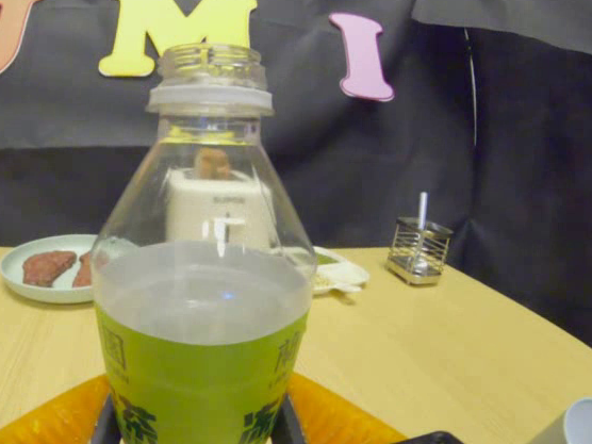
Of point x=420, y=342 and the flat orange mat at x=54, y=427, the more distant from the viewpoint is point x=420, y=342.
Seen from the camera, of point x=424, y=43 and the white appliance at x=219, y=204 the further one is point x=424, y=43.
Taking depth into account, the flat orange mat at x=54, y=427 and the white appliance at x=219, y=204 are 9.8 centimetres apart.
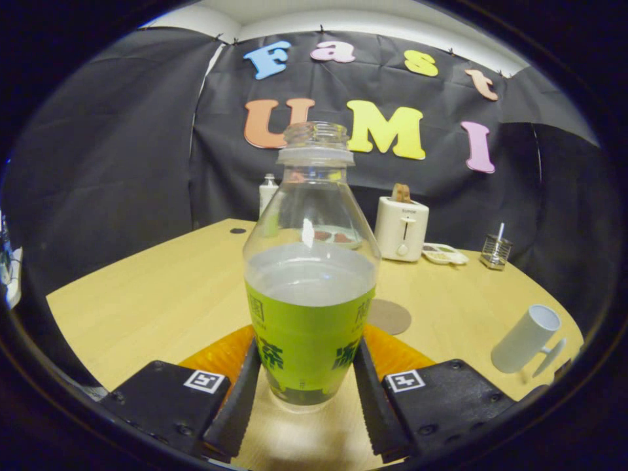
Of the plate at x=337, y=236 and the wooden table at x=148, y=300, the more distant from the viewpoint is the wooden table.
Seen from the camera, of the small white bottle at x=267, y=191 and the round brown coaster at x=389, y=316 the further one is the small white bottle.
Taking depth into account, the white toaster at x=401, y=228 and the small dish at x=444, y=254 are 21.8 centimetres apart.
